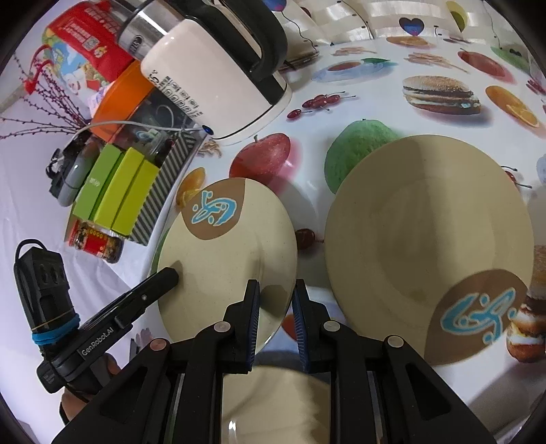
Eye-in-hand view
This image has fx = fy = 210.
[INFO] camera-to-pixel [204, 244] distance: 16.1 cm
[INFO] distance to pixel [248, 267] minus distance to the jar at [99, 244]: -21.1 cm
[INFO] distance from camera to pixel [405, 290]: 10.2 cm
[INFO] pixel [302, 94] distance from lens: 24.1 cm
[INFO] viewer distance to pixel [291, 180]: 18.9 cm
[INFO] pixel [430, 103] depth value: 13.4 cm
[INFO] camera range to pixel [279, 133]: 22.6 cm
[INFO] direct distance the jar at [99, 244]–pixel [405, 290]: 52.5 cm
